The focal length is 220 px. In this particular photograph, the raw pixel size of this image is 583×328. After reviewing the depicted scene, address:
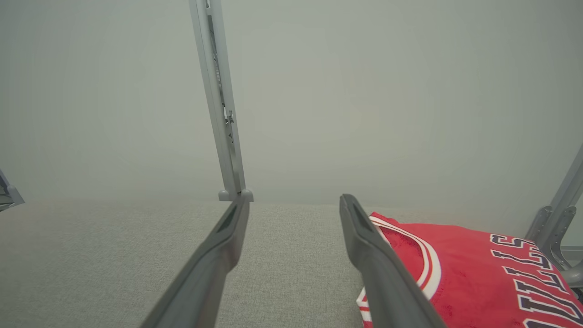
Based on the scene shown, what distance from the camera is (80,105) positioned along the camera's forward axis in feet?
2.266

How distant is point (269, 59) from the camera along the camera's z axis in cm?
57.5

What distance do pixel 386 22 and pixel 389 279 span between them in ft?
1.957

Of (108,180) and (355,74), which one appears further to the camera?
(108,180)

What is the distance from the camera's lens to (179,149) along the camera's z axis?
708mm

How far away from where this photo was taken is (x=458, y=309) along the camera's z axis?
0.647ft

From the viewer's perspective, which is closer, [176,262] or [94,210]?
[176,262]

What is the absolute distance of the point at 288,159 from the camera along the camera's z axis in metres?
0.681

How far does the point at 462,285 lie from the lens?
0.216 metres

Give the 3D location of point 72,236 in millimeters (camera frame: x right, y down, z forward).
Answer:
(-366, 124, 367)

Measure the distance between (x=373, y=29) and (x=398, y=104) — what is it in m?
0.189

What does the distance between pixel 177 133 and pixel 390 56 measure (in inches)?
24.52

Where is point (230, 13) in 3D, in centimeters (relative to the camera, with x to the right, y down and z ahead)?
(-14.5, -36.4, 54.4)

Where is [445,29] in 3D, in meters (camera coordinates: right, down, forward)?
(0.350, -0.299, 0.495)

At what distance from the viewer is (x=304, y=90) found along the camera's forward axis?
59.4 centimetres

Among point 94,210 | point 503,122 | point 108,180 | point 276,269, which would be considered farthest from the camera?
point 108,180

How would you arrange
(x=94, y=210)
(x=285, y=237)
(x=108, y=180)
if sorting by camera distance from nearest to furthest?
(x=285, y=237)
(x=94, y=210)
(x=108, y=180)

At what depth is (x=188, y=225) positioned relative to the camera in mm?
380

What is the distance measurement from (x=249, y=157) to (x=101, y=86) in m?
0.487

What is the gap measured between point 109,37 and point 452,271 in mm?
877

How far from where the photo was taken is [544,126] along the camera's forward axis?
1.765 feet

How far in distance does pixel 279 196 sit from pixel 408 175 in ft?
1.282

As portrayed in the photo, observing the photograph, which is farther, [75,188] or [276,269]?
[75,188]
